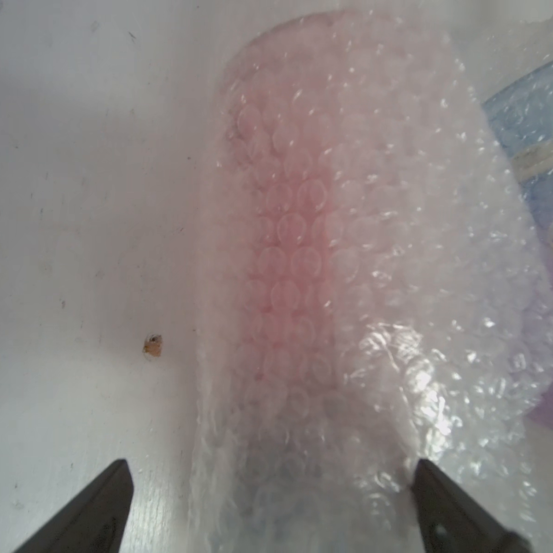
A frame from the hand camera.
So how far away from us is the bubble wrap located at (360, 144) in this picture? Use a full sentence. Answer: From the viewpoint of this photo, the bubble wrap located at (360, 144) is 8.9 cm away.
need to line the fingers up with the bubble wrap located at (360, 144), which way, left or right? Use a full sentence. Answer: The bubble wrap located at (360, 144) is positioned to the gripper's right.
In the wrist camera image, does the gripper need to move up or down to point straight at the bubble wrap located at (360, 144)? Use a full sentence. Answer: To face the bubble wrap located at (360, 144) head-on, the arm should shift in its camera frame up.
